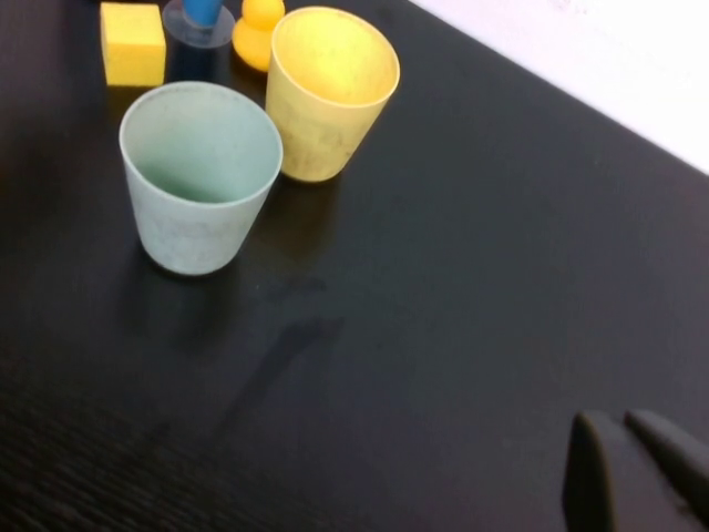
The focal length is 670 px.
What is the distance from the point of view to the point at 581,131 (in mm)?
616

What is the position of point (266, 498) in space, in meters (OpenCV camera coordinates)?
(-0.043, 0.120, 0.361)

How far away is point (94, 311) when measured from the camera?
38.2 cm

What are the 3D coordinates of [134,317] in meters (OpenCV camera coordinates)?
(-0.122, 0.025, 0.388)

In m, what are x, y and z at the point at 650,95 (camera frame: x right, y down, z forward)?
(0.286, -0.168, 0.634)

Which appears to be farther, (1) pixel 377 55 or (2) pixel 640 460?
(1) pixel 377 55

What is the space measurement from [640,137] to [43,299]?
53.9 cm

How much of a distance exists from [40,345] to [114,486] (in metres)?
0.086

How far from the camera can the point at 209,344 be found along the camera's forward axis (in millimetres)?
396

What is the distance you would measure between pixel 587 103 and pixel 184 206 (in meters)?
0.456

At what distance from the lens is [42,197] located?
0.408 meters

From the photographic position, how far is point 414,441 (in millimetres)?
410

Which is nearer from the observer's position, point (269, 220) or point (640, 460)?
point (640, 460)

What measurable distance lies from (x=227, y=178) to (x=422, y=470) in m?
0.218

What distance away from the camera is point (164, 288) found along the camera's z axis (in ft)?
1.326

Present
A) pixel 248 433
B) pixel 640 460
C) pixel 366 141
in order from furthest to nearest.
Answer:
pixel 366 141
pixel 248 433
pixel 640 460

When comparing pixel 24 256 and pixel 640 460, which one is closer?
pixel 640 460

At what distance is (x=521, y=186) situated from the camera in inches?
21.87

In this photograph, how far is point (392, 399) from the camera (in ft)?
1.376

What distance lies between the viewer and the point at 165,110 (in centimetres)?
38.8

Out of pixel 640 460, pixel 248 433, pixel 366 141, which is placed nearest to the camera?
pixel 640 460

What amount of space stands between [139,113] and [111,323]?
11.9 cm

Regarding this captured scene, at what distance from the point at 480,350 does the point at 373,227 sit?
115 mm
